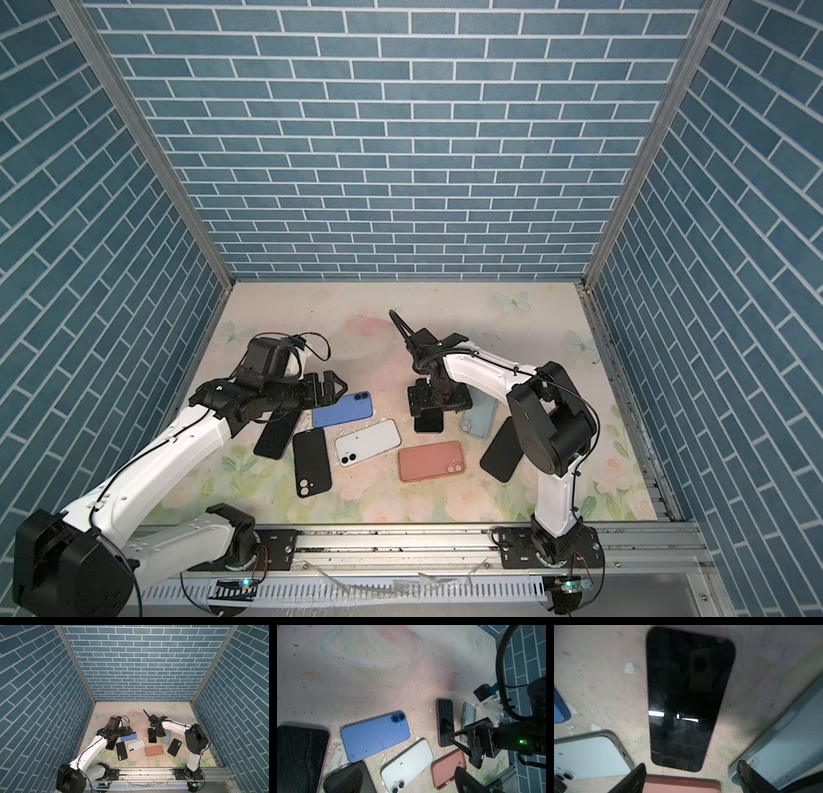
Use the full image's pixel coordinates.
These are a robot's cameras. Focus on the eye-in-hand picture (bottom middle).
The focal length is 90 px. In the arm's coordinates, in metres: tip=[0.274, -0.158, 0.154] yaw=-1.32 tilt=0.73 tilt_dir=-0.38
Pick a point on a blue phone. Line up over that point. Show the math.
Blue phone: pixel (375, 735)
Spot straight below the gripper: (378, 746)
Error right in the image ≈ -0.005 m
Error up in the image ≈ 0.023 m
Image right, in the arm's axes = (cos(yaw), sin(yaw)) = (cos(-1.32), sin(-1.32)) = (0.248, -0.969)
Image up, in the arm's axes = (-sin(yaw), cos(yaw)) = (0.969, 0.248)
Move = error right × image right + error up × image up = -0.005 × (0.248, -0.969) + 0.023 × (0.969, 0.248) = (0.021, 0.011) m
Goal = tip + move = (0.274, -0.158) + (0.021, 0.011) = (0.295, -0.147) m
Distance to move = √(0.021² + 0.011²) = 0.024 m
Already lined up (within 0.02 m)? 0.024 ≥ 0.02, so no
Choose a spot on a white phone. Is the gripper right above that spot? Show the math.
White phone: pixel (408, 764)
Spot straight below the gripper: (378, 746)
Error right in the image ≈ 0.078 m
Error up in the image ≈ -0.051 m
Image right, in the arm's axes = (cos(yaw), sin(yaw)) = (cos(-1.32), sin(-1.32)) = (0.248, -0.969)
Image up, in the arm's axes = (-sin(yaw), cos(yaw)) = (0.969, 0.248)
Move = error right × image right + error up × image up = 0.078 × (0.248, -0.969) + (-0.051) × (0.969, 0.248) = (-0.030, -0.088) m
Goal = tip + move = (0.274, -0.158) + (-0.030, -0.088) = (0.244, -0.246) m
Distance to move = √((-0.030)² + (-0.088)²) = 0.093 m
Lined up (within 0.02 m)? 0.093 ≥ 0.02, so no
